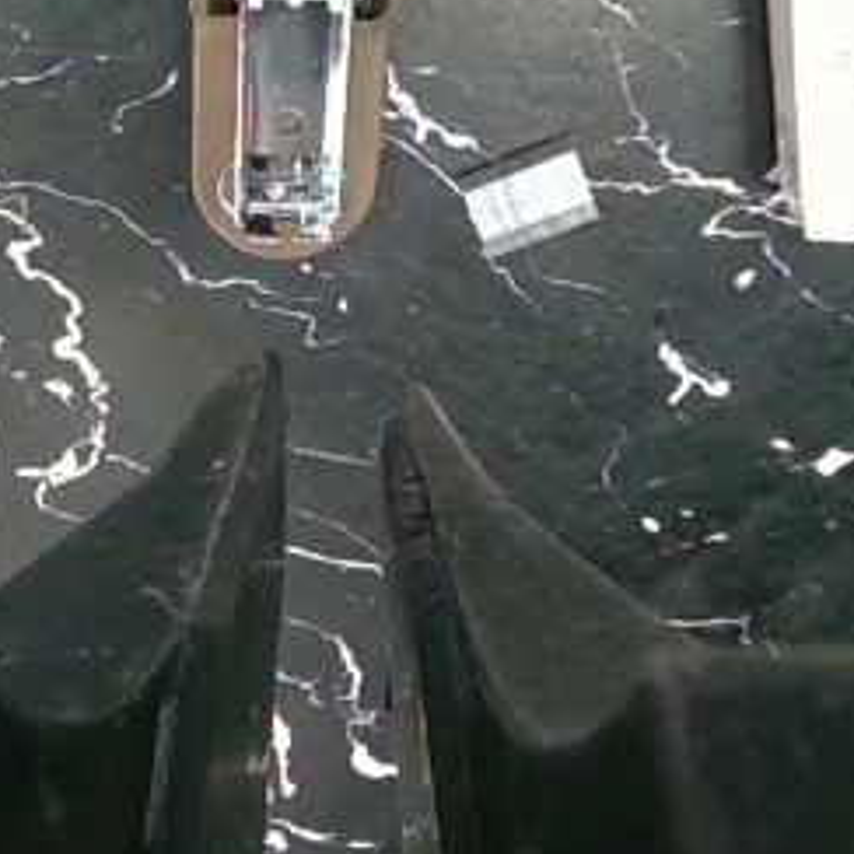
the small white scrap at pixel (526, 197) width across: 0.019 meters
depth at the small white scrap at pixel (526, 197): 0.215 meters
